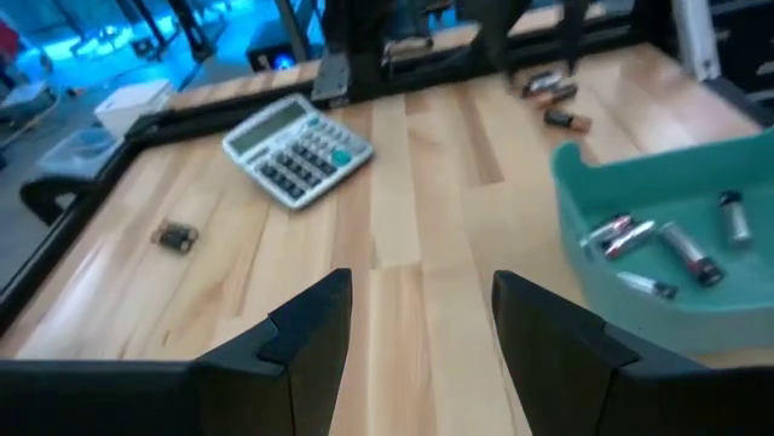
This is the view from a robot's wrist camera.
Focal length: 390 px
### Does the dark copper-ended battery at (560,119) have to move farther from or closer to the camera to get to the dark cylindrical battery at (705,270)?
Closer.

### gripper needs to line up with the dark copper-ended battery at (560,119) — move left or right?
Right.

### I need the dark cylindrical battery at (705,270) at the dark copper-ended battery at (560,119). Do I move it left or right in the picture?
Left.

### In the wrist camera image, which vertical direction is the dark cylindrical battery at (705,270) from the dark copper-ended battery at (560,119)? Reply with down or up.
Down.

